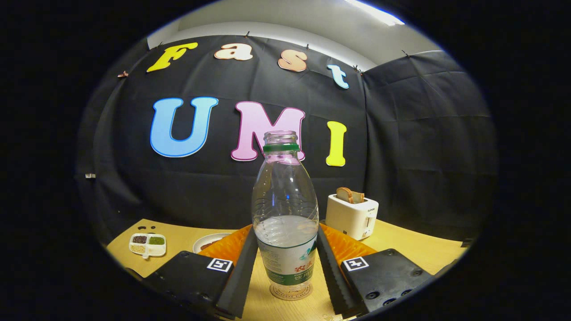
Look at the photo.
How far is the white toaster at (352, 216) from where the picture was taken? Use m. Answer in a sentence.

It's 0.429m away.

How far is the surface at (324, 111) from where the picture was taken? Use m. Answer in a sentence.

It's 0.775m away.

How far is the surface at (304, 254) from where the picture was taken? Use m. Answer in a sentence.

It's 0.103m away.

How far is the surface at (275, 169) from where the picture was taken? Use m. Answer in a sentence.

It's 0.108m away.

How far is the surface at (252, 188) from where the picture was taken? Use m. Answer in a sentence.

It's 0.585m away.

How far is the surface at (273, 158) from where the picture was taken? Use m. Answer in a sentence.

It's 0.110m away.

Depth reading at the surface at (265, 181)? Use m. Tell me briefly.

Close to 0.109m.

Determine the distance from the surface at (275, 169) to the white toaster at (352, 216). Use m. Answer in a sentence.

It's about 0.431m.

